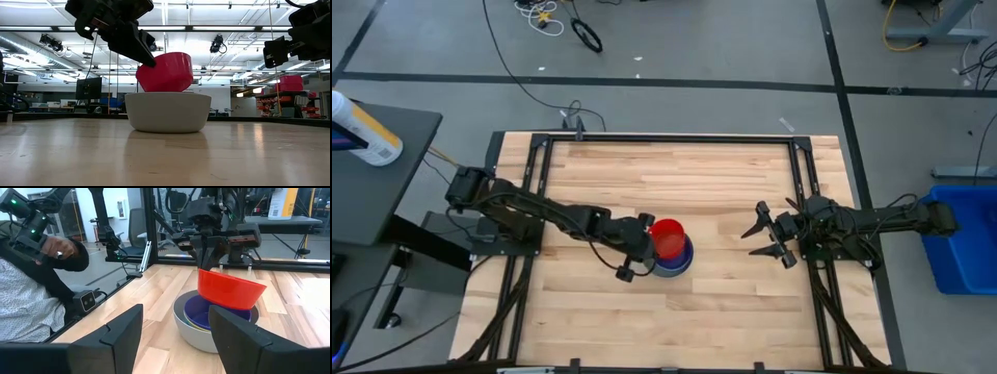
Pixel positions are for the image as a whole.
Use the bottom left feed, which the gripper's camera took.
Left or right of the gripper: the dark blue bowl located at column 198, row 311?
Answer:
right
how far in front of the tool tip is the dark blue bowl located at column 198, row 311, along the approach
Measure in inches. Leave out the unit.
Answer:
8.8
